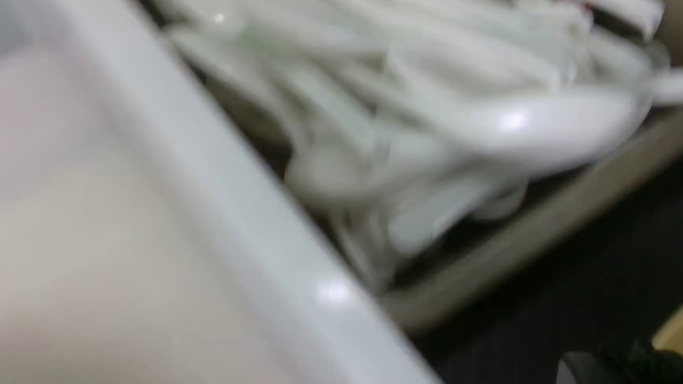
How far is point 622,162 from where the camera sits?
11.42 inches

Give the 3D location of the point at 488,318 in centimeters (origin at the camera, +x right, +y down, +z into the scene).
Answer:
(7.4, 6.4, 35.3)

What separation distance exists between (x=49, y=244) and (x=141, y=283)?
5.3 cm

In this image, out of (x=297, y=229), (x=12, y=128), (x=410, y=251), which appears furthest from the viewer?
(x=12, y=128)

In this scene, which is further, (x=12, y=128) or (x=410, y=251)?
(x=12, y=128)

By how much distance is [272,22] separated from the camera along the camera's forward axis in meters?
0.319

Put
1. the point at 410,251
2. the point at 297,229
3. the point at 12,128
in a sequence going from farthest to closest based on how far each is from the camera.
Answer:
the point at 12,128 > the point at 410,251 > the point at 297,229

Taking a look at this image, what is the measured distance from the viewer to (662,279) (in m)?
0.361

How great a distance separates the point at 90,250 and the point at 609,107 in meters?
0.260

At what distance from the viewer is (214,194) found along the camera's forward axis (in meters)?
0.233

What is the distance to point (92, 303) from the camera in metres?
0.360

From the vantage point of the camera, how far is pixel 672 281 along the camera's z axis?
0.361 meters

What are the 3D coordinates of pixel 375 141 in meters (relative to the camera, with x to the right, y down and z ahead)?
(0.015, -0.022, 0.307)

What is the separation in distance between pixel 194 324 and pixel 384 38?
16.8 centimetres

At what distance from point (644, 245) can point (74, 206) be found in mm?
299

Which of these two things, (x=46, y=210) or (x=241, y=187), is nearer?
(x=241, y=187)

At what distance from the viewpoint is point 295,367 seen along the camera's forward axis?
0.331 meters

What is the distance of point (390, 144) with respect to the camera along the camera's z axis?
1.011ft

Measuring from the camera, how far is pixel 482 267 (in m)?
0.272

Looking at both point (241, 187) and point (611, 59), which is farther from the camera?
point (611, 59)

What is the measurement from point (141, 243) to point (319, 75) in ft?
0.436

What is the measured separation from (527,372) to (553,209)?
0.337 ft

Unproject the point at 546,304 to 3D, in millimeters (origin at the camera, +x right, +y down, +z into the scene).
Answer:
(104, 57, 355)
